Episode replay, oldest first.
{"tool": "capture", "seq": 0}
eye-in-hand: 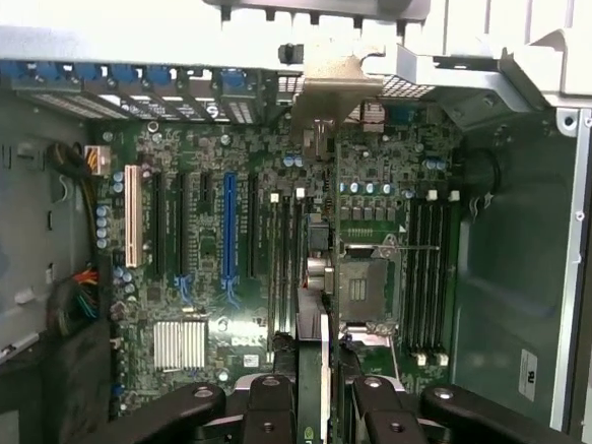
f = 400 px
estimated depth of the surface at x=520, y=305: 262 millimetres.
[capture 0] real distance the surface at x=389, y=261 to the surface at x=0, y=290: 290 millimetres.
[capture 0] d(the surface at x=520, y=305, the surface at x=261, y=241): 204 millimetres.
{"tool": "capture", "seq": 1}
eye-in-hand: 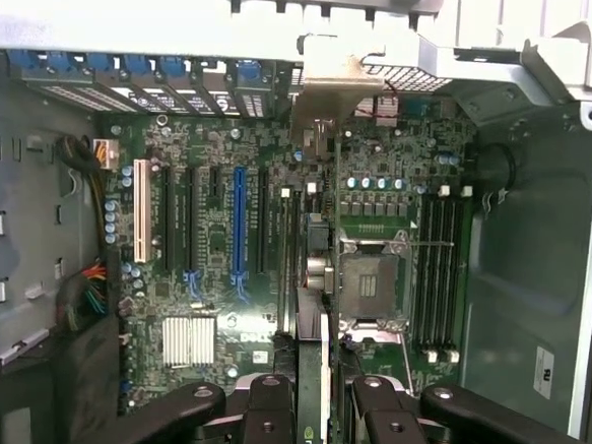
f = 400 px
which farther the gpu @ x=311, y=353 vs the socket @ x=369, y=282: The socket.
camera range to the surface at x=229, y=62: 229 millimetres.
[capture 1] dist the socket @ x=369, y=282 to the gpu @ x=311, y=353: 236 millimetres.
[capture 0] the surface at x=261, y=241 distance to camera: 353 millimetres.
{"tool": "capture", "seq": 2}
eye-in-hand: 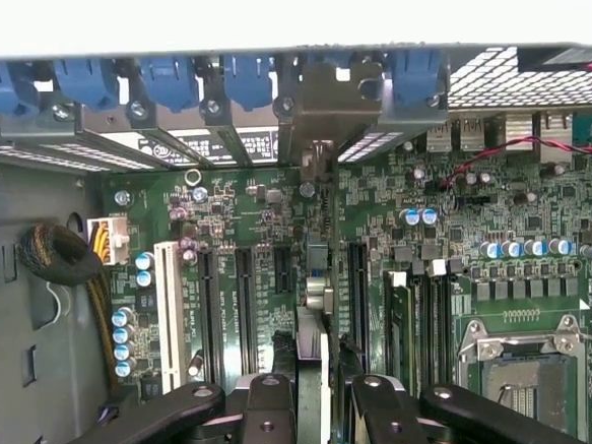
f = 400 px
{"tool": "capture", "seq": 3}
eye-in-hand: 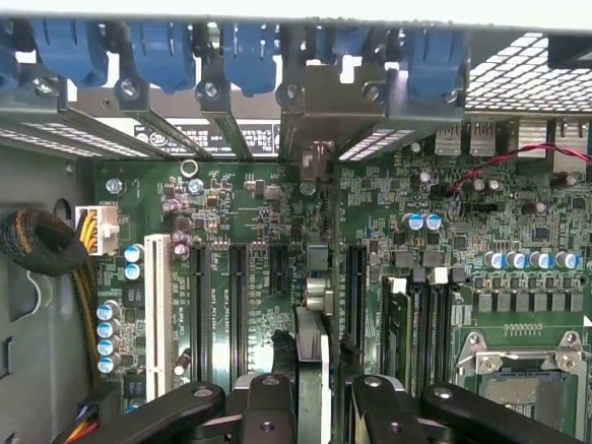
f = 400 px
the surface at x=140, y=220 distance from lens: 207 millimetres.
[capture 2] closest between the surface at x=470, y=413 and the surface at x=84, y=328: The surface at x=470, y=413.
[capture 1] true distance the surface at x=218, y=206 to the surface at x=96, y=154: 103 millimetres.
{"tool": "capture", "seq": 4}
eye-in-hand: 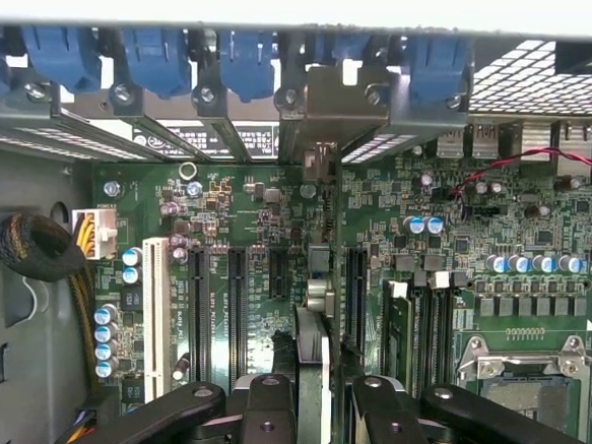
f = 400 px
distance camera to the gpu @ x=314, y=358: 130 millimetres.
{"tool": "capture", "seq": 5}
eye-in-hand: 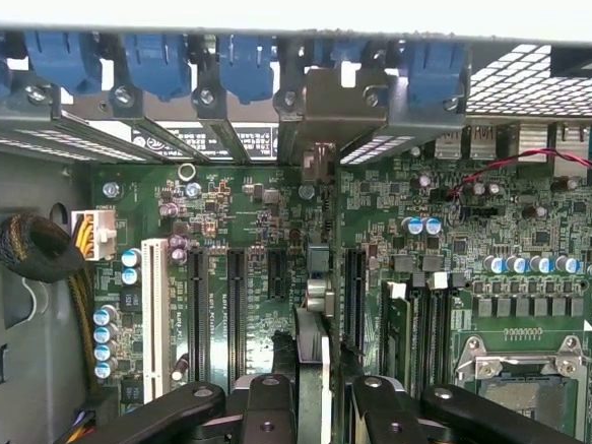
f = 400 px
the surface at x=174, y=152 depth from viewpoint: 179 millimetres.
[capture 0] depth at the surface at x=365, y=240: 359 millimetres.
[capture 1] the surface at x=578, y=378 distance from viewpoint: 217 millimetres.
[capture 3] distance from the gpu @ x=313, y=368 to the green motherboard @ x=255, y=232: 93 millimetres.
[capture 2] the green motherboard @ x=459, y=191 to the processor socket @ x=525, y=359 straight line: 104 millimetres.
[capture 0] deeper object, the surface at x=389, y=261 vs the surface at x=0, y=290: The surface at x=389, y=261.
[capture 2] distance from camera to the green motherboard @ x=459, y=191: 224 millimetres.
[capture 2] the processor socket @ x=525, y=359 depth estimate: 227 millimetres.
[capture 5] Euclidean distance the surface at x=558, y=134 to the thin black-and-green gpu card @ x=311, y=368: 158 millimetres.
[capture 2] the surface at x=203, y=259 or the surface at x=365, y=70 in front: The surface at x=365, y=70.
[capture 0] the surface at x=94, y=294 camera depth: 328 millimetres.
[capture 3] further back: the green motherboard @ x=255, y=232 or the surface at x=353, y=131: The green motherboard @ x=255, y=232.
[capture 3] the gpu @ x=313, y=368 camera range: 134 millimetres.
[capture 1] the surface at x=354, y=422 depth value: 99 millimetres.
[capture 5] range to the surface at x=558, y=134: 185 millimetres.
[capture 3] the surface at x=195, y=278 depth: 208 millimetres.
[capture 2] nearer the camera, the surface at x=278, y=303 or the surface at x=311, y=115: The surface at x=311, y=115.
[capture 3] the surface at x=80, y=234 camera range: 179 millimetres.
